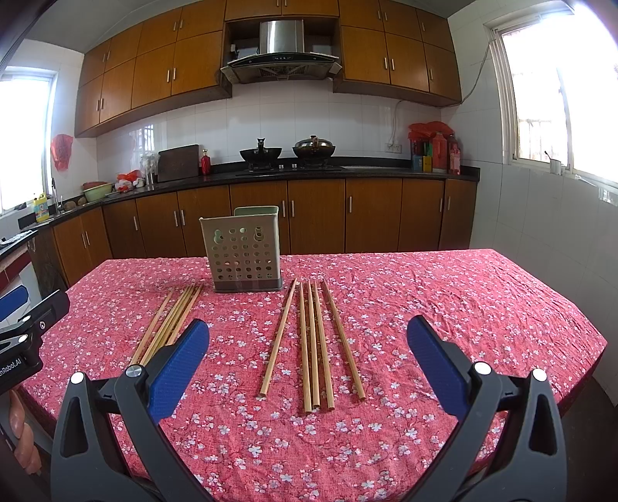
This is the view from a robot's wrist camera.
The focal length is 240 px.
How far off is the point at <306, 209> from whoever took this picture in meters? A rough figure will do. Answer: It's 1.6 metres away.
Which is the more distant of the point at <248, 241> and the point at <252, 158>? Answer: Looks like the point at <252, 158>.
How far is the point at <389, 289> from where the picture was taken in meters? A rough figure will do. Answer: Maybe 0.4 metres.
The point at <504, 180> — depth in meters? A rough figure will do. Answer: It's 1.3 metres away.
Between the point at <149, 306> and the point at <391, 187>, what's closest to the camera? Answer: The point at <149, 306>, by the look of it.
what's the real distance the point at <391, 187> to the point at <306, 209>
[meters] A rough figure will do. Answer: It comes to 0.6 metres.
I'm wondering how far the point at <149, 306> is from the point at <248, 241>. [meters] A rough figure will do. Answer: Just about 0.2 metres.
